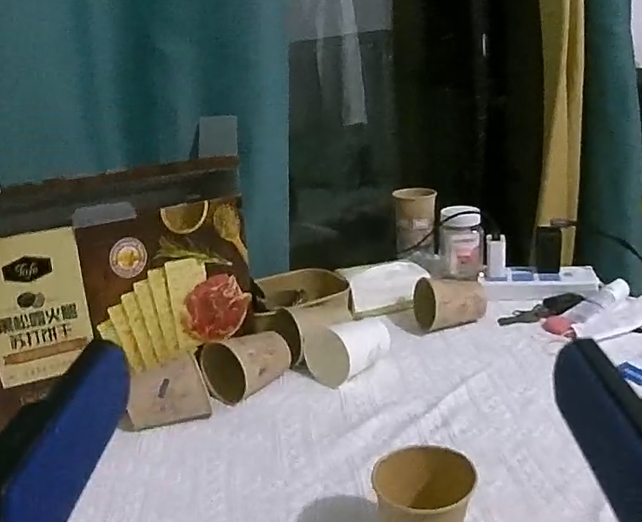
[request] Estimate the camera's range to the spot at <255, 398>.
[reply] 585 mm
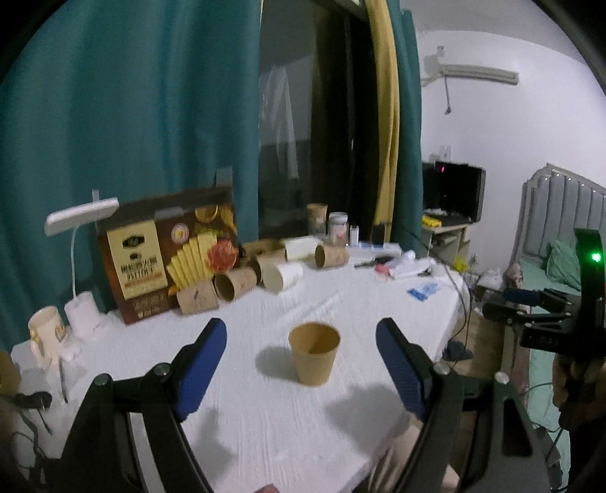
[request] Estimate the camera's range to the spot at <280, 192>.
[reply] 1521 mm
